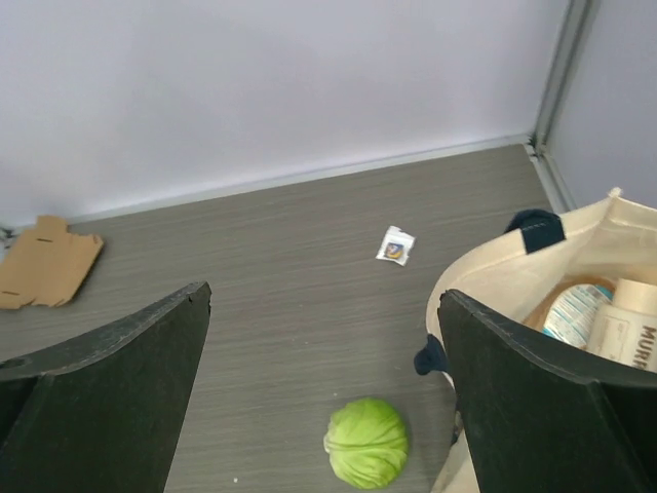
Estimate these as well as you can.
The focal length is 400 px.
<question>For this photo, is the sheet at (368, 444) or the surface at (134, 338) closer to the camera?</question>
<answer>In this photo, of the sheet at (368, 444) and the surface at (134, 338), the one closer to the camera is the surface at (134, 338).</answer>
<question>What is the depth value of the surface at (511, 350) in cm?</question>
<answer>The picture puts the surface at (511, 350) at a depth of 9.0cm.</answer>
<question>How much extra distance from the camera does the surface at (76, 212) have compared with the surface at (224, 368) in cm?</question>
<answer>Relative to the surface at (224, 368), the surface at (76, 212) is further back by 26.1cm.</answer>
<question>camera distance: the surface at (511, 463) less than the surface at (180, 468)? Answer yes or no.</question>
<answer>yes</answer>
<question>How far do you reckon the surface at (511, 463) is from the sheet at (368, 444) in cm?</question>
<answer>From the surface at (511, 463) to the sheet at (368, 444) it is 39.6cm.</answer>
